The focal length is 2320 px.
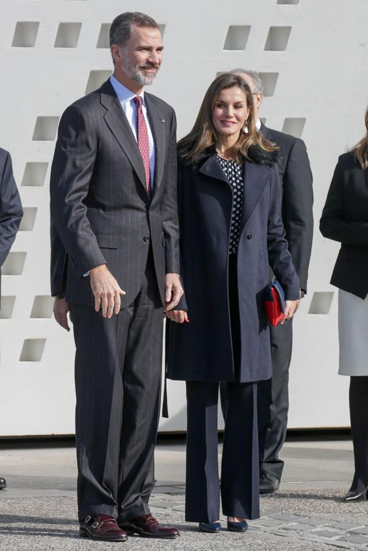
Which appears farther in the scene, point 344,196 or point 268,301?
point 344,196

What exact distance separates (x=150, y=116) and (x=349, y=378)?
5158 millimetres

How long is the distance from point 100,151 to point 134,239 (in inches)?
12.9

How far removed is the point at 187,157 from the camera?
8562 mm

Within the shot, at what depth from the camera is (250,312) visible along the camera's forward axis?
27.5ft

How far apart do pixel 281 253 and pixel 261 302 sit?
301mm

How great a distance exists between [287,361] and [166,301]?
97.8 inches

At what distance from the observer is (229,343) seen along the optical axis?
827 cm

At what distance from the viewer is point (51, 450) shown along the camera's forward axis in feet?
42.1

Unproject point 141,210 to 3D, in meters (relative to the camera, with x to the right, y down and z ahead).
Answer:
(-0.15, -0.23, 8.08)

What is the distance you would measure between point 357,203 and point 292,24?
3.02 metres

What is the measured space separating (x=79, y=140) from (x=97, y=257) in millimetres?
438

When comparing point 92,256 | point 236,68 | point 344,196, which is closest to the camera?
point 92,256

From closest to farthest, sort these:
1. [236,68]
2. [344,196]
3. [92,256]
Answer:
[92,256]
[344,196]
[236,68]

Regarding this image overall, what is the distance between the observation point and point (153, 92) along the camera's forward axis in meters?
12.5

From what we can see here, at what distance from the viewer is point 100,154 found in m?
7.96

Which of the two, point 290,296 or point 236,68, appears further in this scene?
point 236,68

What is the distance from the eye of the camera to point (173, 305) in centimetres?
820

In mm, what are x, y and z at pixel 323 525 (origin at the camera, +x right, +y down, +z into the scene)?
(513, 923, 8555)

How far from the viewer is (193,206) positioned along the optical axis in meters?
8.48

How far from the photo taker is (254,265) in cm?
843

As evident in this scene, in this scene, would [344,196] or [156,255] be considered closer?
[156,255]

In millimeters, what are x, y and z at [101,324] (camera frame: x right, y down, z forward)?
(-282, 166, 7945)
